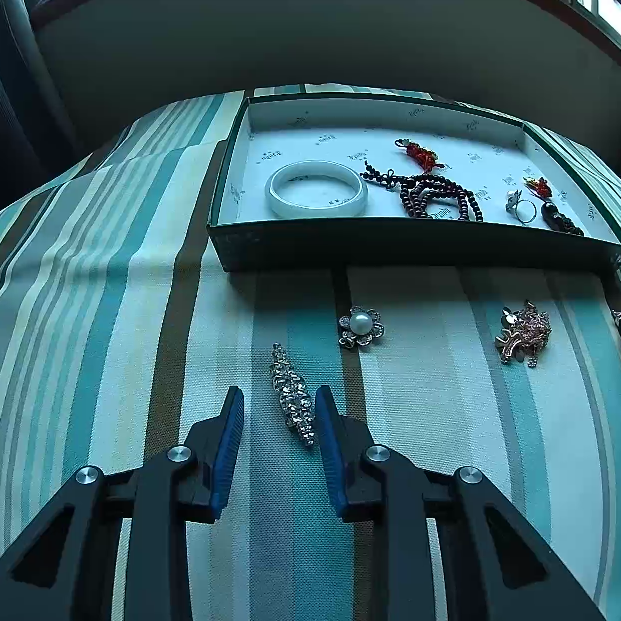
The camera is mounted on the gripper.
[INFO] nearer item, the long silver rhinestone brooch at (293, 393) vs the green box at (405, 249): long silver rhinestone brooch
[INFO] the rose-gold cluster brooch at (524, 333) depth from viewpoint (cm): 13
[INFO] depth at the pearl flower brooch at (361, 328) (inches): 5
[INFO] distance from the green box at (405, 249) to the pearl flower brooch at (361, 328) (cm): 5
